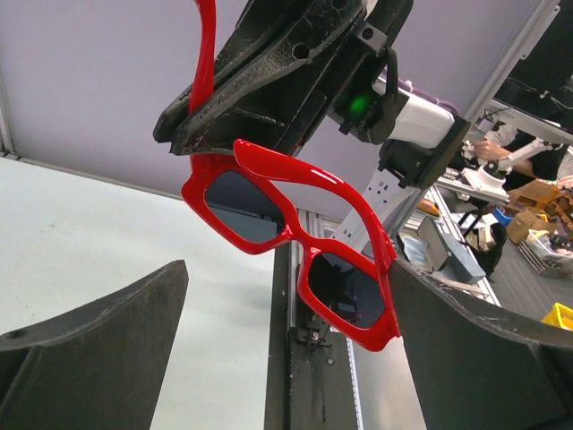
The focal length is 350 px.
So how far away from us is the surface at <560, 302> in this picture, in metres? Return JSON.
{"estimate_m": 2.322}

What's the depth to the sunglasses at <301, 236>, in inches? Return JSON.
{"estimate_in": 8.1}

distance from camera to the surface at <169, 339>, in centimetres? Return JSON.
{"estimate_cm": 12.9}

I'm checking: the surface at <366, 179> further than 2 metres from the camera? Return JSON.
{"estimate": false}

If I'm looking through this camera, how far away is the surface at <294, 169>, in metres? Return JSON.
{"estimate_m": 0.135}

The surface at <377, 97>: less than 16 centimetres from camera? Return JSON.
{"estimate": false}

